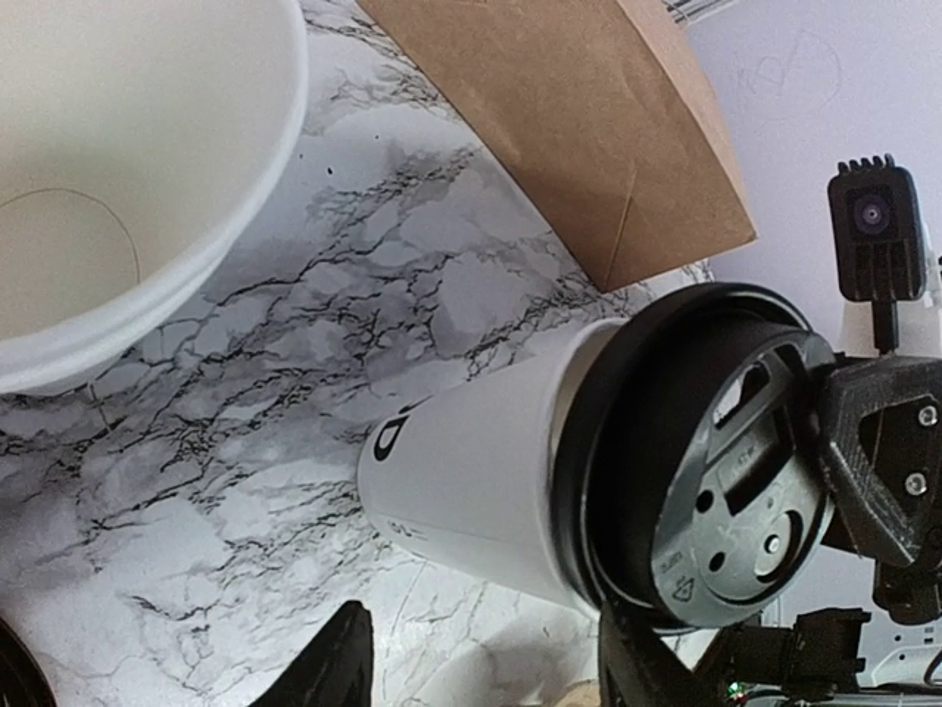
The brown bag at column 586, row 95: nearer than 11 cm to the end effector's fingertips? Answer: No
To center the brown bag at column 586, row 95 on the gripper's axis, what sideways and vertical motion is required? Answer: 5.7 cm right, 12.0 cm up
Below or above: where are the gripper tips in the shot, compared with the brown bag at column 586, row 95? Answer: Below
